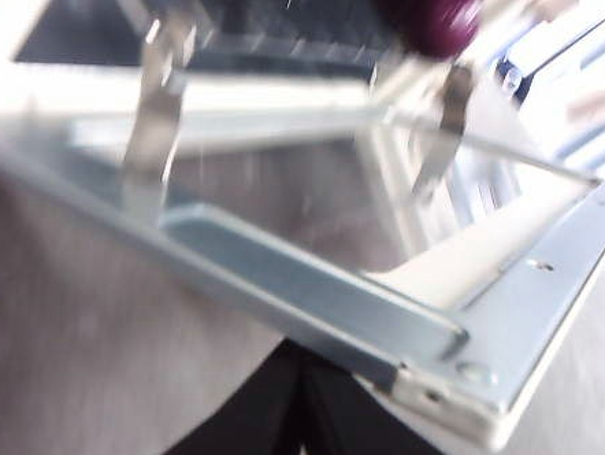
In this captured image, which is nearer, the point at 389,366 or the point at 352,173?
the point at 389,366

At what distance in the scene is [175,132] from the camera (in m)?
0.165

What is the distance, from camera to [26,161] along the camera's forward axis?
15.2cm

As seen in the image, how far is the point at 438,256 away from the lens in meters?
0.172

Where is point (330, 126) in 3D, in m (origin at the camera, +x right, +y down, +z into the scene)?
(0.016, -0.057, 0.349)

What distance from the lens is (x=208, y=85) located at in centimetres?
27.3

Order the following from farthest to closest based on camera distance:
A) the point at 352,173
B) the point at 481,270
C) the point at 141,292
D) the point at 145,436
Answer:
the point at 352,173
the point at 141,292
the point at 145,436
the point at 481,270

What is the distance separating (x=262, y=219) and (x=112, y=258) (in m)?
0.099

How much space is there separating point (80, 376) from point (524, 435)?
29.6 centimetres

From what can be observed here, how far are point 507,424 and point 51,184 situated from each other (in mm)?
110

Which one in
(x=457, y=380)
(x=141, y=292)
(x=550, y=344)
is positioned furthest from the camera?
(x=141, y=292)

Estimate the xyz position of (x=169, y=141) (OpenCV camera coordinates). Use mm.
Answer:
(-35, -23, 164)

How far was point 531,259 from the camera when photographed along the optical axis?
168 mm

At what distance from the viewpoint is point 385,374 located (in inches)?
4.15

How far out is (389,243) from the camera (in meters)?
0.411

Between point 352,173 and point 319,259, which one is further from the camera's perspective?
point 352,173

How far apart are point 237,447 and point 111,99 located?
0.157 meters

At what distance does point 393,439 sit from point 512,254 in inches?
4.17

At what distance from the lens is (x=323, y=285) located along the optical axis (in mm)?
126

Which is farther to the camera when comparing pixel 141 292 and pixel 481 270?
pixel 141 292

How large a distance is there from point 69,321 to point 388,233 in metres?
0.244

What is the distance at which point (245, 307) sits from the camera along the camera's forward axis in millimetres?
121

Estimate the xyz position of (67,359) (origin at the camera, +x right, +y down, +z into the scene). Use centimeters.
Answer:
(-8.0, 4.5, 21.1)
